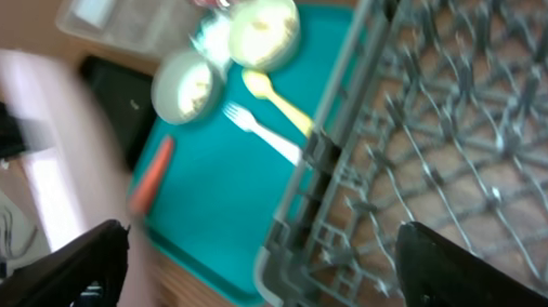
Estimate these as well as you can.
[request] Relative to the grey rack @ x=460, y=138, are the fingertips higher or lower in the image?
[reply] lower
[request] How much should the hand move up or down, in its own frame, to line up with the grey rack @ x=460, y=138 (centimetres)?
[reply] down: 10.4 cm
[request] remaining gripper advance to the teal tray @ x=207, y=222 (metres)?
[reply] 0.316 m
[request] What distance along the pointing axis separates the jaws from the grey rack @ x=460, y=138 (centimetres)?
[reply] 24.5 cm
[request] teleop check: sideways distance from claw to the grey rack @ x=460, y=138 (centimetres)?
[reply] right: 20.4 cm
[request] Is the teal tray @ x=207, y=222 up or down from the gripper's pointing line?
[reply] down
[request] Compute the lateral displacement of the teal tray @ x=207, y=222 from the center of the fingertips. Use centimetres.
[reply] left: 7.9 cm
